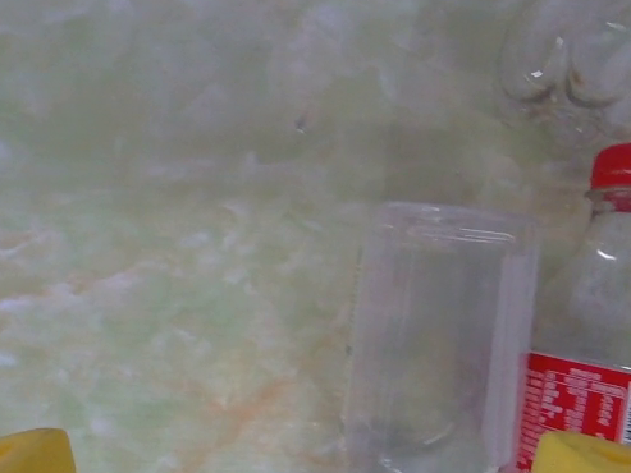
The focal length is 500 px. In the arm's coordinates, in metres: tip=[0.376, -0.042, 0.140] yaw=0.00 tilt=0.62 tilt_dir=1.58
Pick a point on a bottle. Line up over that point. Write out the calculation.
Bottle: at (414, 430)
Going straight down, the gripper lands at: (304, 367)
Error right in the picture ≈ 0.038 m
Error up in the picture ≈ -0.016 m
Picture right, in the arm's axes = (cos(yaw), sin(yaw)) = (cos(0.00), sin(0.00)) = (1.000, 0.000)
Picture up, in the arm's axes = (-sin(yaw), cos(yaw)) = (0.000, 1.000)
Move = error right · picture right + error up · picture up = 0.038 · (1.000, 0.000) + (-0.016) · (0.000, 1.000) = (0.038, -0.016) m
Goal = tip + move = (0.376, -0.042) + (0.038, -0.016) = (0.414, -0.058) m
Length of the move = √(0.038² + (-0.016)²) = 0.041 m
Lined up before the move (within 0.02 m)? 0.041 ≥ 0.02, so no
